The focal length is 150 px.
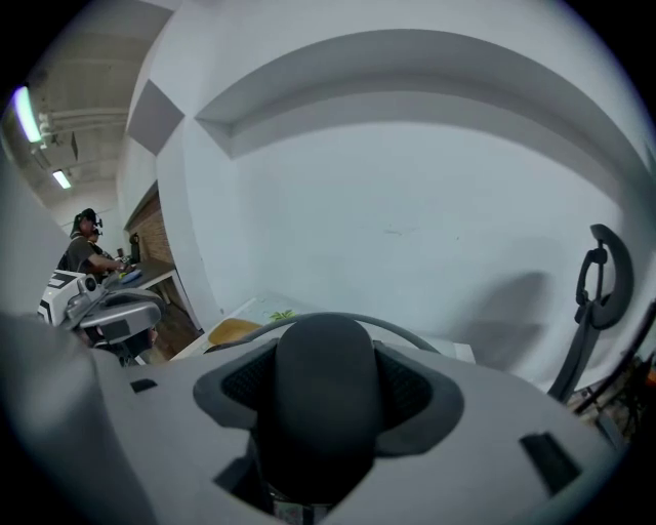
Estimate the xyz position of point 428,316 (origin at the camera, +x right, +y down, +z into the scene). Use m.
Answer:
(0.320, 0.161, 0.420)

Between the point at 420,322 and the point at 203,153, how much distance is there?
92.2cm

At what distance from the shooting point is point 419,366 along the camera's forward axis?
0.210ft

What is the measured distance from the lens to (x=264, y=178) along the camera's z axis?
462 millimetres

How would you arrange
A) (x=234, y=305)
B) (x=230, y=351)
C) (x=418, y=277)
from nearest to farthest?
(x=230, y=351) → (x=418, y=277) → (x=234, y=305)

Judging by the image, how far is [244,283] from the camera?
2.117 feet

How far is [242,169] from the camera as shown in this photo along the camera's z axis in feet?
1.572

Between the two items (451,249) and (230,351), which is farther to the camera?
(451,249)

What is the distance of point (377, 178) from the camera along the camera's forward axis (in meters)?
0.347

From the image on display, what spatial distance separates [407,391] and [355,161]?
440 mm

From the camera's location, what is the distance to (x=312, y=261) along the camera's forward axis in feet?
1.683

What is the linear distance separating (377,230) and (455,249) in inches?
8.42

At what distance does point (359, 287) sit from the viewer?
481 mm

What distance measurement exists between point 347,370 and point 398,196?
0.389 meters

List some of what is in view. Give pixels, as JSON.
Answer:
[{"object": "person", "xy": [87, 251]}]

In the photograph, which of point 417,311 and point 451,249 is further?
point 417,311

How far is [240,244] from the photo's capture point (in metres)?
0.602

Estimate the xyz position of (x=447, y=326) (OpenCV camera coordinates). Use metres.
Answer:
(0.389, 0.198, 0.405)
